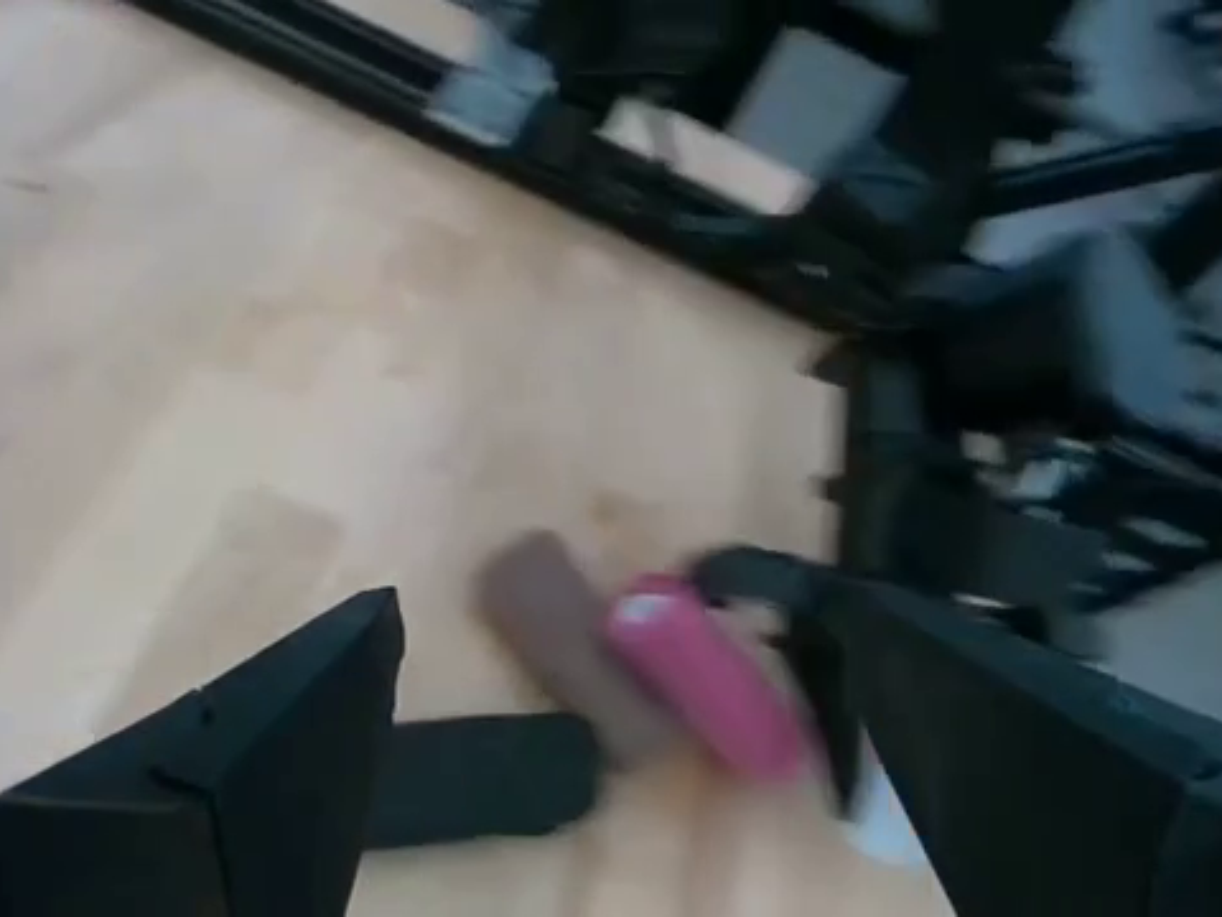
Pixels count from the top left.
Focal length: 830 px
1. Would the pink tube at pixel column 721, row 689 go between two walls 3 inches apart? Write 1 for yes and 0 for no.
1
